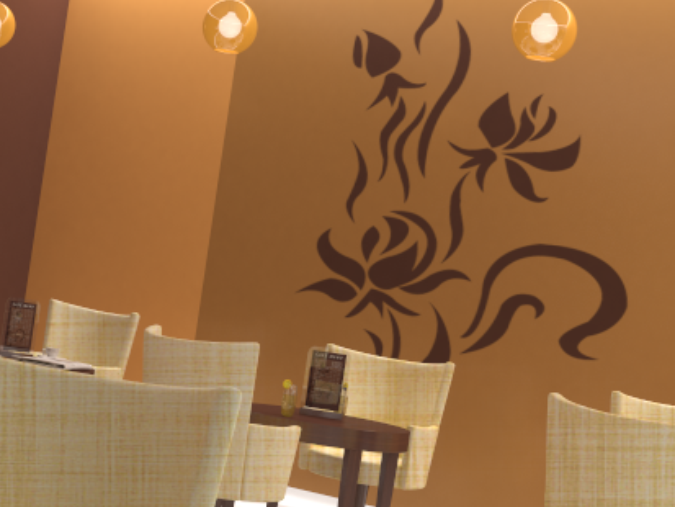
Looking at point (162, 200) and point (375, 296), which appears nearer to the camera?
point (375, 296)

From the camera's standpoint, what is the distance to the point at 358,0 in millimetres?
8968

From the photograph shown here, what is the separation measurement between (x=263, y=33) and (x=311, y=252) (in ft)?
4.85

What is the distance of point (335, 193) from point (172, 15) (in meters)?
1.83

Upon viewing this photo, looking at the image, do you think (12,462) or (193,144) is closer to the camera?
(12,462)

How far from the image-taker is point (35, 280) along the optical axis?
33.0 ft

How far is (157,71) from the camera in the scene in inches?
382

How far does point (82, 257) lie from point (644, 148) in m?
3.92

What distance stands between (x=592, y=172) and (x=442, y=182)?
2.95 ft

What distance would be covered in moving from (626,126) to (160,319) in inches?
128

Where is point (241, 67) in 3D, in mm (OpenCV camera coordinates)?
(-626, -1199, 9364)

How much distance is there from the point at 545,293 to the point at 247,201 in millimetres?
2084

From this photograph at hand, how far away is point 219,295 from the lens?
9.25 m

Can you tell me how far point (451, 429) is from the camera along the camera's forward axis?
835cm

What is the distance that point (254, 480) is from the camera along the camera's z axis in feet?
20.0

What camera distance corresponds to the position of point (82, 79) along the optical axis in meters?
10.0

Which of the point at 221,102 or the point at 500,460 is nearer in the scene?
the point at 500,460

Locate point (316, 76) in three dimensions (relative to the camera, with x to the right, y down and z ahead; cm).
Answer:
(-14, -110, 907)

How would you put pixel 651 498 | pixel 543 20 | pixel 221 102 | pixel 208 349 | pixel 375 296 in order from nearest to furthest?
pixel 651 498 < pixel 208 349 < pixel 543 20 < pixel 375 296 < pixel 221 102

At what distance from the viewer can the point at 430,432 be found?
755 cm

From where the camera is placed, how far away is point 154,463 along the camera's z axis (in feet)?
9.47

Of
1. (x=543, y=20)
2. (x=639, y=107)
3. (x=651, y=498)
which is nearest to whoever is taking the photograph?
(x=651, y=498)

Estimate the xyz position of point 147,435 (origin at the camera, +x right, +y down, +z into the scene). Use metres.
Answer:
(-0.38, 0.37, 2.91)
